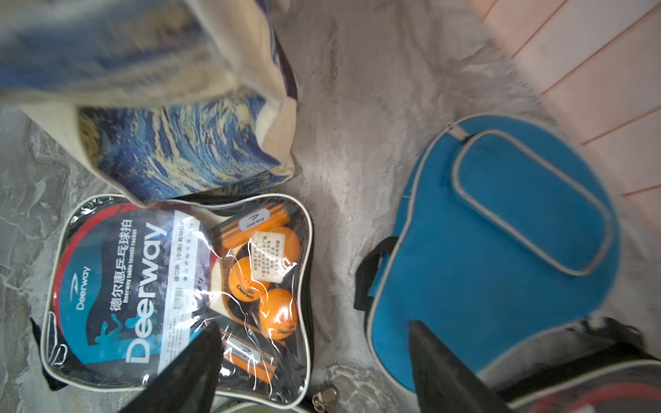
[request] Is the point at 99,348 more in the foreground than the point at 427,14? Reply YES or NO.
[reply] YES.
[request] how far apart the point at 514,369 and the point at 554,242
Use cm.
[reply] Approximately 11.7 cm.
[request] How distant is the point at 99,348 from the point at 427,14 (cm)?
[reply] Approximately 53.2 cm.
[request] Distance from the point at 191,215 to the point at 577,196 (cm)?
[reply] Approximately 38.8 cm.
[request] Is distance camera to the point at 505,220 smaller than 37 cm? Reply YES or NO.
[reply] YES.
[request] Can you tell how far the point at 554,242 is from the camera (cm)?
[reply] Approximately 21.8 cm.
